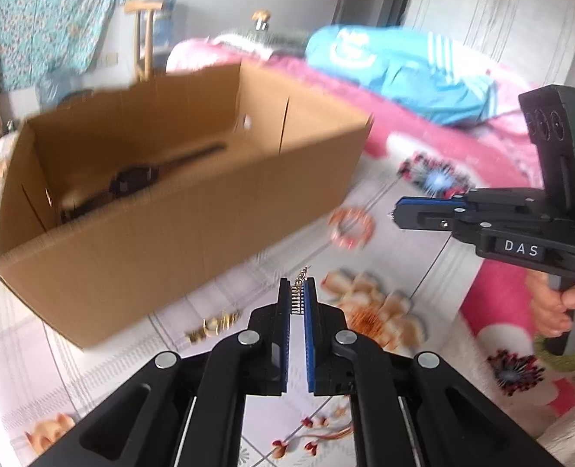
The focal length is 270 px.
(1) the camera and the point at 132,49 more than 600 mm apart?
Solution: Yes
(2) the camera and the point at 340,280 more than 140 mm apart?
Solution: Yes
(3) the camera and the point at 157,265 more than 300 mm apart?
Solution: No
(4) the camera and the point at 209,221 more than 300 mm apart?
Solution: No
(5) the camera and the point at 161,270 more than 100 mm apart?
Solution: Yes
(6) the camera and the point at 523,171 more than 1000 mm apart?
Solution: No
